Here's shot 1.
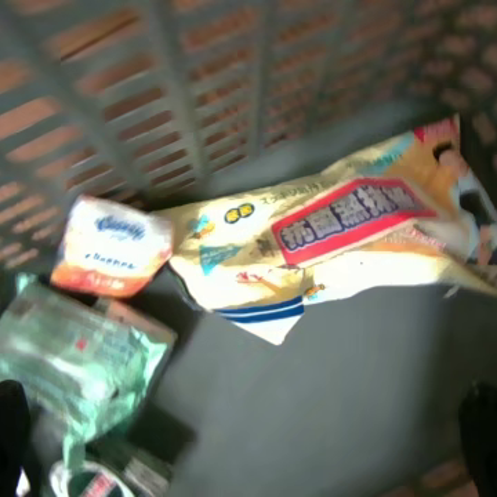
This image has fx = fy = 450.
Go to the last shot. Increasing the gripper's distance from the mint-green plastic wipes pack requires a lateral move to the right.
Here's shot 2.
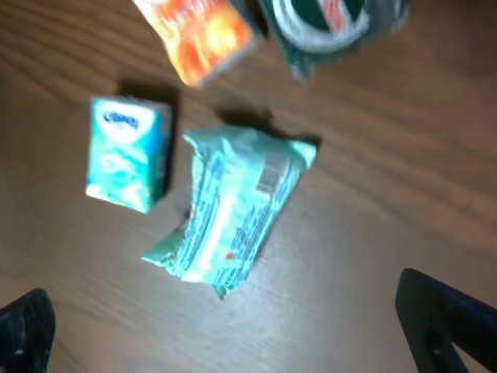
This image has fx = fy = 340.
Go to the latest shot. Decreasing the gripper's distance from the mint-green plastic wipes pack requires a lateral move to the left.
